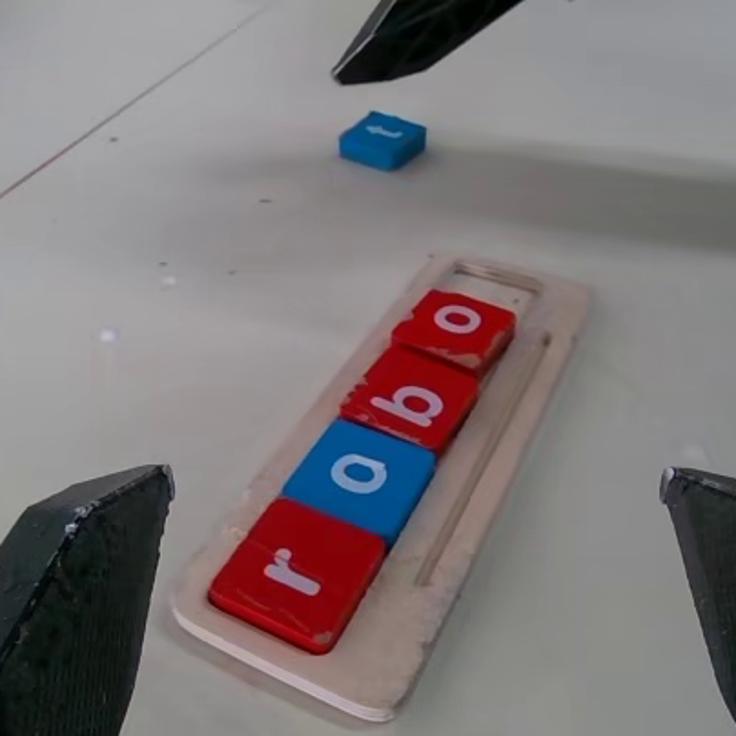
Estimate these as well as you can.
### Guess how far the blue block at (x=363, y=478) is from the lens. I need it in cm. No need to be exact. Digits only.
18

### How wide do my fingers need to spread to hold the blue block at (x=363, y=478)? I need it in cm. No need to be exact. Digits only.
3

